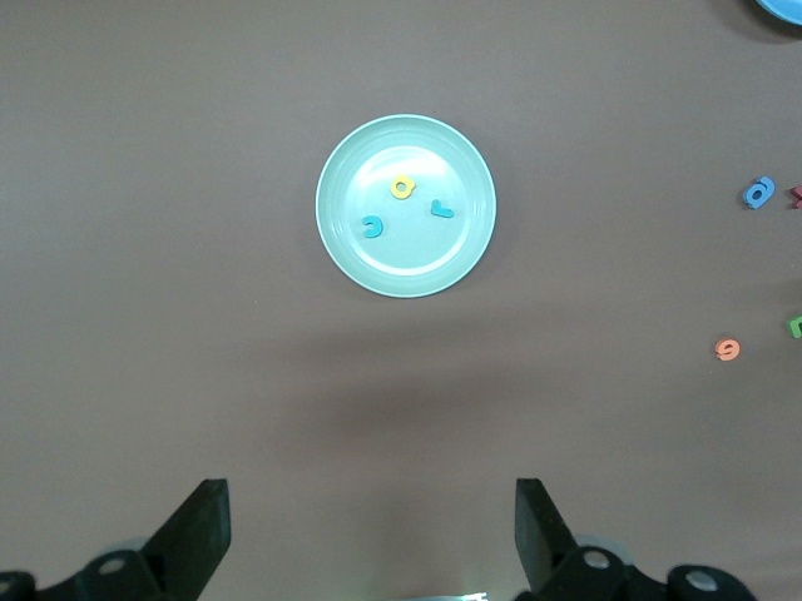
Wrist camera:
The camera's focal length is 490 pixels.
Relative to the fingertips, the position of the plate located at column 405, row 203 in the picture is higher.
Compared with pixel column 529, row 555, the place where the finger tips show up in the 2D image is higher.
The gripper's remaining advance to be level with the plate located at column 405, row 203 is 399 mm.
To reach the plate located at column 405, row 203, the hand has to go right.
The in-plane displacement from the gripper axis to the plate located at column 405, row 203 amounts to 10 mm to the right and 144 mm up.
